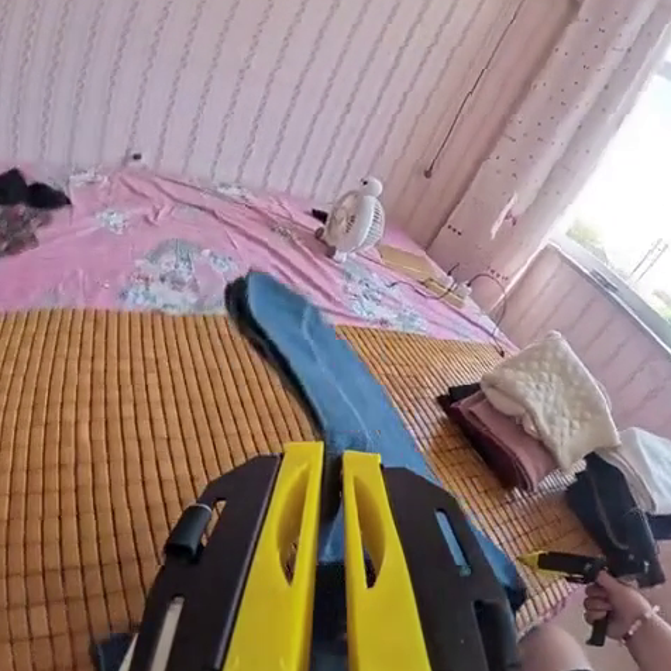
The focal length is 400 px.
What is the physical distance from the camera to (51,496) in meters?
0.391

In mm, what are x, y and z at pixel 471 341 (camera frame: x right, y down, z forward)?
(450, 8, 1289)

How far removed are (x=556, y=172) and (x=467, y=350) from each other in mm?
1240

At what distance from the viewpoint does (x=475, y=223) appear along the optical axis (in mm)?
2094

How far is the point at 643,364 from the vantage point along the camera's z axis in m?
1.425

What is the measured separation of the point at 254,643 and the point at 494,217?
2.241 metres

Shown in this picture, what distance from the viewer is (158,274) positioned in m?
0.904

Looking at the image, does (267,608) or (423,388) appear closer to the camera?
(267,608)

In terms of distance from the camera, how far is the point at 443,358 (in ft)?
3.610

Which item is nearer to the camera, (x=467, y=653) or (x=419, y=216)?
(x=467, y=653)

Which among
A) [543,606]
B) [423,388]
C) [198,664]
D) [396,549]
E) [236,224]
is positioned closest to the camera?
[198,664]

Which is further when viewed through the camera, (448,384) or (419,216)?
(419,216)

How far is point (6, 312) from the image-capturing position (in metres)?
0.618

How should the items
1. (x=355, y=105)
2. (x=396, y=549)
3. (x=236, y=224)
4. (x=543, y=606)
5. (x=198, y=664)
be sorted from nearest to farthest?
1. (x=198, y=664)
2. (x=396, y=549)
3. (x=543, y=606)
4. (x=236, y=224)
5. (x=355, y=105)

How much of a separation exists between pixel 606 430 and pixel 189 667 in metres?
0.931

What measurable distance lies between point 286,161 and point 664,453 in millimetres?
1792

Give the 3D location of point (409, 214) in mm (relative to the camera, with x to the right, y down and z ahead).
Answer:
(403, -684, 2206)

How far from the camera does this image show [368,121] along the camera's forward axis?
181.2 centimetres

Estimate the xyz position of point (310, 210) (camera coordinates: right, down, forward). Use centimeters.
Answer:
(-10.6, -55.0, 174.0)

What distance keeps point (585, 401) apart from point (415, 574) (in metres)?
0.870

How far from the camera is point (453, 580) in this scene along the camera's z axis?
67 millimetres

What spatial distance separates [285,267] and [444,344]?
20.45 inches

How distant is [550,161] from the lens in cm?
178.2
